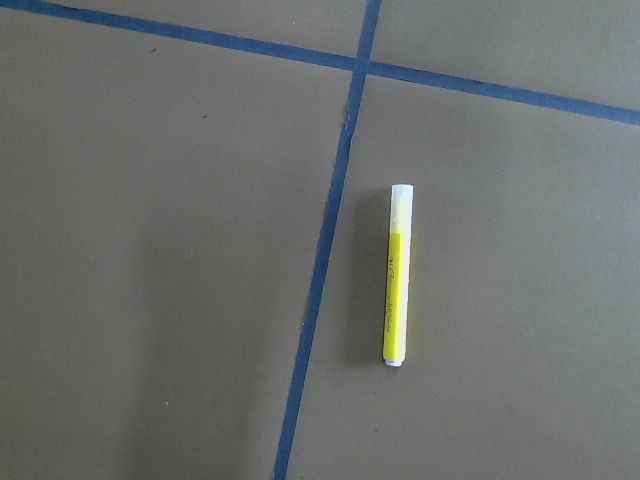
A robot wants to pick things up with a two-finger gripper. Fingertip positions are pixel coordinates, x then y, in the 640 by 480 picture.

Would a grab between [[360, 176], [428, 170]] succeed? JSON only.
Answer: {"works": false, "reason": "misses"}

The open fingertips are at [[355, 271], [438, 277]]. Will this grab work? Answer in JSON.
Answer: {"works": true}

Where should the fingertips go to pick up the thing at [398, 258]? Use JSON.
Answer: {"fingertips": [[371, 273], [421, 275]]}

